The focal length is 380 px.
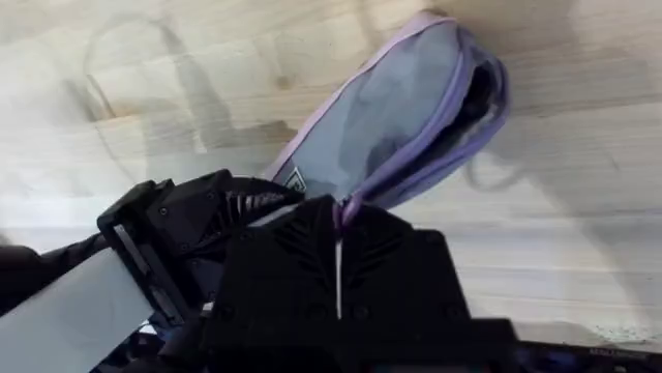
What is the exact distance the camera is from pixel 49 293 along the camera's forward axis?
22.8 centimetres

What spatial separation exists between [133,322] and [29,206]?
0.40 meters

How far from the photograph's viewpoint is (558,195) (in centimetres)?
28.8

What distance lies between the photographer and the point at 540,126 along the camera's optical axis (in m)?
0.27

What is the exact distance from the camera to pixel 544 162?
27.8cm

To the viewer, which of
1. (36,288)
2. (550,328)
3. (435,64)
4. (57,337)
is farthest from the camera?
(550,328)

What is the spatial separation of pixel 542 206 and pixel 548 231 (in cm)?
2.5

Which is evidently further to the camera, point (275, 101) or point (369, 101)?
point (275, 101)

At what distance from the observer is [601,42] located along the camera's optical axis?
0.749 ft

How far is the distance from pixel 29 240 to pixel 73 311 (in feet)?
1.53

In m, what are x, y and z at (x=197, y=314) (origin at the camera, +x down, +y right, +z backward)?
(0.099, -0.102, -0.279)

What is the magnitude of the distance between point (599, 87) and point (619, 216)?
10.4cm

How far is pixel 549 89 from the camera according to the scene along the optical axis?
251mm

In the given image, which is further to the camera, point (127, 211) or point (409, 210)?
point (409, 210)

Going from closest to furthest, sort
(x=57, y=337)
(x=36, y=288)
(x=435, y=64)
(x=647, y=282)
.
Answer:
(x=435, y=64) < (x=57, y=337) < (x=36, y=288) < (x=647, y=282)

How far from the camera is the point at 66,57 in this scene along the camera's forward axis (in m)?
0.37

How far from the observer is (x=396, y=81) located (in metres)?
0.22

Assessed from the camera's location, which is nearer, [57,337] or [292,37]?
[57,337]

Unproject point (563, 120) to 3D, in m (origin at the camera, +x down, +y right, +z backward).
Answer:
(-0.041, 0.156, -0.259)

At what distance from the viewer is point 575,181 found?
0.28 m

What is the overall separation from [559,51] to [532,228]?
0.466ft

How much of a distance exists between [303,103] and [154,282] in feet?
0.57

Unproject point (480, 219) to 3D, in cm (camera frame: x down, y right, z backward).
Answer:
(3.3, 12.3, -32.1)
